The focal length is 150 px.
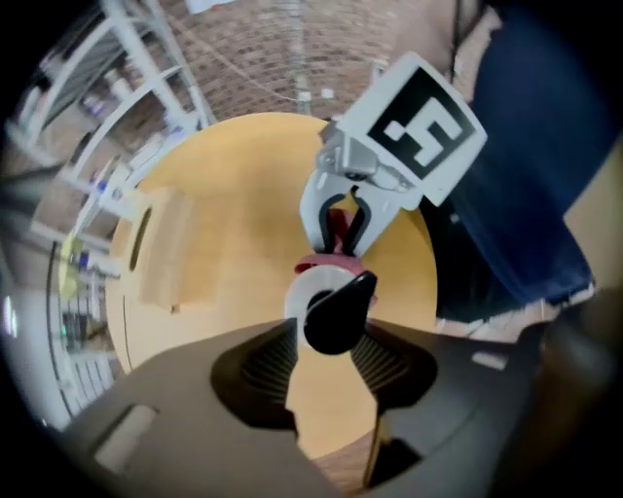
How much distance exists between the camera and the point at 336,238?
17.3 centimetres

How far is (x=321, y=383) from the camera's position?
18.0 cm

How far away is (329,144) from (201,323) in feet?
1.063

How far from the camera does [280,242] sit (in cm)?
24.5

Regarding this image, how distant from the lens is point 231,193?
0.912 ft

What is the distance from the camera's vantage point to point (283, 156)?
0.305m

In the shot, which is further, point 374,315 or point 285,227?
point 285,227

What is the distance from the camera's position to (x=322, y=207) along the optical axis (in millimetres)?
135

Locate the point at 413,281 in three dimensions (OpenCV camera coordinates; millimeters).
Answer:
(164, 60, 224)

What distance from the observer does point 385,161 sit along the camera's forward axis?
0.079 m

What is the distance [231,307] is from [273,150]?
1.167ft

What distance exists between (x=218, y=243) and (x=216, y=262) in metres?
0.036

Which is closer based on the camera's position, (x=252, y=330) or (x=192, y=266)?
(x=252, y=330)

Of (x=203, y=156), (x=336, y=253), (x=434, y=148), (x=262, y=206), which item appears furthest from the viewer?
(x=203, y=156)

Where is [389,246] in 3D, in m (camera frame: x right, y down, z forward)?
(0.126, -0.001, 0.242)

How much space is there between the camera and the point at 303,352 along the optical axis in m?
0.196

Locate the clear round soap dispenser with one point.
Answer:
[311,285]

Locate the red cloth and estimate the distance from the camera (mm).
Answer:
(336, 231), 178 mm

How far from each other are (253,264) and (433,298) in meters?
0.323
